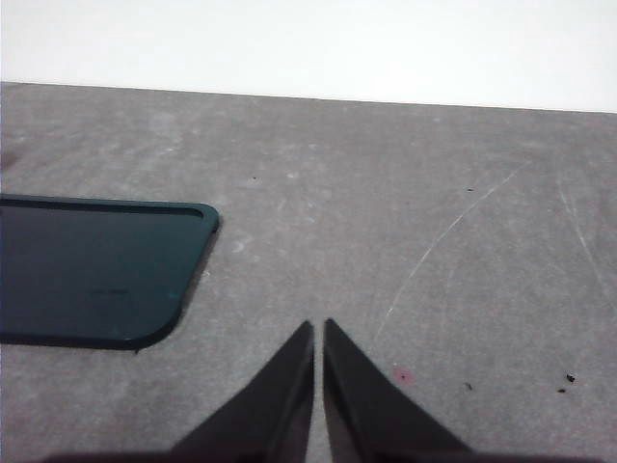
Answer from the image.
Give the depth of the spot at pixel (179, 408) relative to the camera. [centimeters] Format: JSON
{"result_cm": 23.0}
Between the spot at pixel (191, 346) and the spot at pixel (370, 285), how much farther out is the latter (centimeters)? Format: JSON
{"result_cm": 5.4}
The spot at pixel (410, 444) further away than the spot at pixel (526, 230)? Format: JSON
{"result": false}
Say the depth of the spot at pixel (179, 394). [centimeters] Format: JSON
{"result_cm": 23.7}
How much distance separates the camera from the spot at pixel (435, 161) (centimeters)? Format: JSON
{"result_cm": 50.4}
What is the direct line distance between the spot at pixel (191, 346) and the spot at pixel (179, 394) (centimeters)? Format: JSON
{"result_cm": 3.3}
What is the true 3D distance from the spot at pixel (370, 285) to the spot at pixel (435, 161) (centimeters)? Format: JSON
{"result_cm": 24.2}
